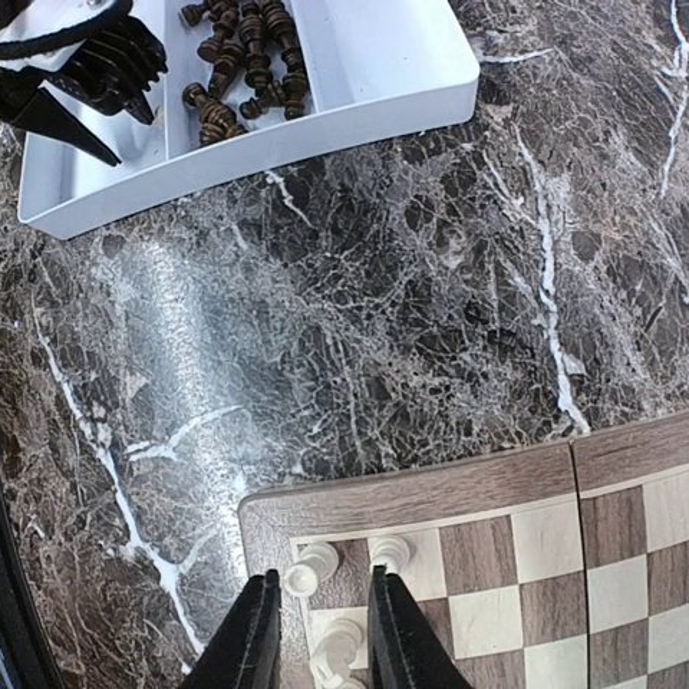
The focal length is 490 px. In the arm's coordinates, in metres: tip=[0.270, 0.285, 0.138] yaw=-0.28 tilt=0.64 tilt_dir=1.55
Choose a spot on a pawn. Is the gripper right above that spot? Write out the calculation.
Pawn: at (299, 582)
Spot straight below the gripper: (371, 514)
Gap right in the image: about -0.024 m
Gap up in the image: about -0.021 m
Image right, in the arm's axes = (cos(yaw), sin(yaw)) = (cos(-0.28), sin(-0.28)) = (0.961, -0.276)
Image up, in the arm's axes = (-sin(yaw), cos(yaw)) = (0.276, 0.961)
Move = gap right * image right + gap up * image up = -0.024 * (0.961, -0.276) + (-0.021) * (0.276, 0.961) = (-0.029, -0.014) m
New position = tip + move = (0.270, 0.285) + (-0.029, -0.014) = (0.241, 0.271) m
Distance to move = sqrt((-0.029)^2 + (-0.014)^2) = 0.032 m
Lined up (within 0.02 m)? 0.032 >= 0.02, so no
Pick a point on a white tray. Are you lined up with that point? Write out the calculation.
White tray: at (391, 63)
Spot straight below the gripper: (371, 514)
Gap right in the image: about 0.017 m
Gap up in the image: about 0.234 m
Image right, in the arm's axes = (cos(yaw), sin(yaw)) = (cos(-0.28), sin(-0.28)) = (0.961, -0.276)
Image up, in the arm's axes = (-sin(yaw), cos(yaw)) = (0.276, 0.961)
Move = gap right * image right + gap up * image up = 0.017 * (0.961, -0.276) + 0.234 * (0.276, 0.961) = (0.081, 0.220) m
New position = tip + move = (0.270, 0.285) + (0.081, 0.220) = (0.351, 0.505) m
Distance to move = sqrt(0.081^2 + 0.220^2) = 0.234 m
Lined up (within 0.02 m)? 0.234 >= 0.02, so no
